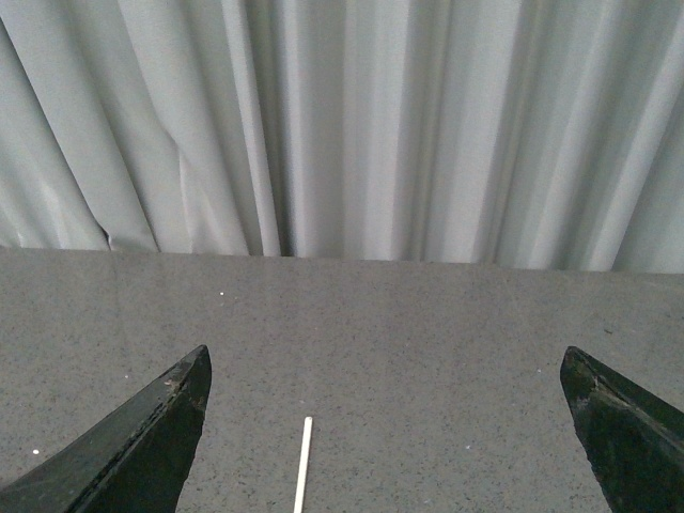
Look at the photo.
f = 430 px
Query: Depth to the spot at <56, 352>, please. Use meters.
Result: 0.501 m.
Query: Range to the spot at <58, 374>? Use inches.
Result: 18.5 in.
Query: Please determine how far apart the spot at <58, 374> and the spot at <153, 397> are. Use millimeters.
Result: 494 mm.
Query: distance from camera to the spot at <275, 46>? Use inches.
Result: 22.2 in.
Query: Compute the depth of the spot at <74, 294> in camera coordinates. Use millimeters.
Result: 603 mm.
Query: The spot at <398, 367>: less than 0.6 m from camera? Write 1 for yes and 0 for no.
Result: 1
